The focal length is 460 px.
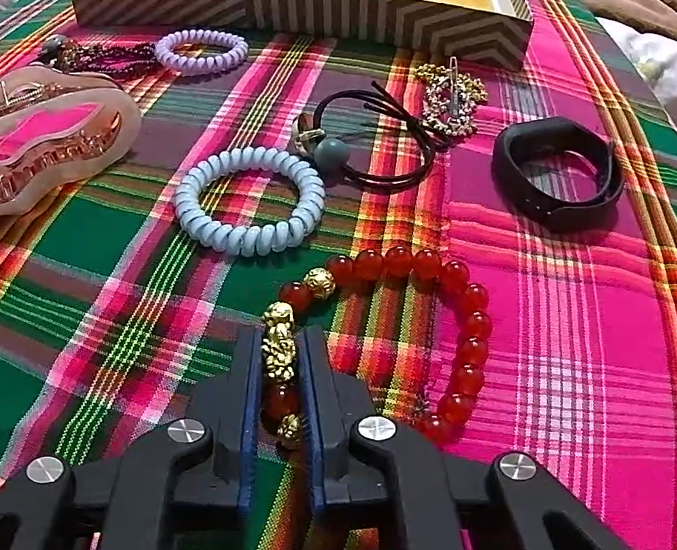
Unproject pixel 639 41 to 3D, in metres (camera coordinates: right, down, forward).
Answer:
(0.442, -0.306, 0.479)

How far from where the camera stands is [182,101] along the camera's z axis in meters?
0.206

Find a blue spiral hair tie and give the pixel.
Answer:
(249,201)

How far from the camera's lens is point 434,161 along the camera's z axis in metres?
0.187

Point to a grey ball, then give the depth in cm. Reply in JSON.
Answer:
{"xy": [331, 156], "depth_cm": 17.2}

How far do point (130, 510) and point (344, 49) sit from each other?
0.843 feet

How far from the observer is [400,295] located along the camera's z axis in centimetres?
14.7

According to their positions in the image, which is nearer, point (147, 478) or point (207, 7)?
point (147, 478)

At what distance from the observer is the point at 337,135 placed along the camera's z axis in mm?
195

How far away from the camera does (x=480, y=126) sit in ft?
0.684

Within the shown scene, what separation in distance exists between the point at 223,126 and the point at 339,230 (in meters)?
0.081

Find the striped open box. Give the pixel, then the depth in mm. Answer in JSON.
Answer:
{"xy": [301, 9], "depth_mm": 241}

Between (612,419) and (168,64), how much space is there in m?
0.259

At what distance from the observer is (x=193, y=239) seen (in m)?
0.151

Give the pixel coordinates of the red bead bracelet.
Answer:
[471, 324]

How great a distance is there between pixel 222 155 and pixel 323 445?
12.8 centimetres

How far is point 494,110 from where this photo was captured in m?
0.218

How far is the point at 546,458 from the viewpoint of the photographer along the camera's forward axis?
0.381 feet

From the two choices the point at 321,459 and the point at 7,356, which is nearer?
the point at 321,459

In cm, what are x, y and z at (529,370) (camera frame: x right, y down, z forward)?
(6.1, 3.1, 13.3)

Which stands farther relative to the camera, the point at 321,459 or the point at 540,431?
the point at 540,431

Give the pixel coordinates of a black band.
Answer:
(557,172)
